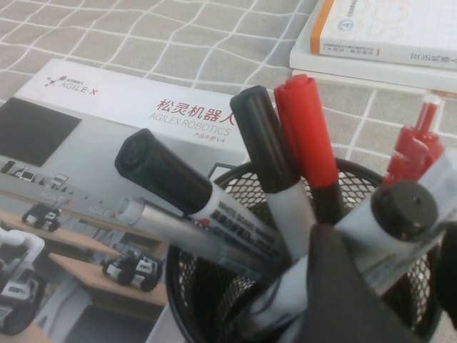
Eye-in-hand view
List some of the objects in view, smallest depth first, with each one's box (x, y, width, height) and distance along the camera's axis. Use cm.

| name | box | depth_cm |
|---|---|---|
| black capped marker | [115, 129, 173, 134] | 12.5 |
| red pen | [383, 94, 62, 90] | 13.4 |
| red pen | [275, 75, 71, 149] | 14.7 |
| black capped marker | [230, 86, 86, 176] | 15.5 |
| white orange book | [310, 0, 147, 70] | 30.7 |

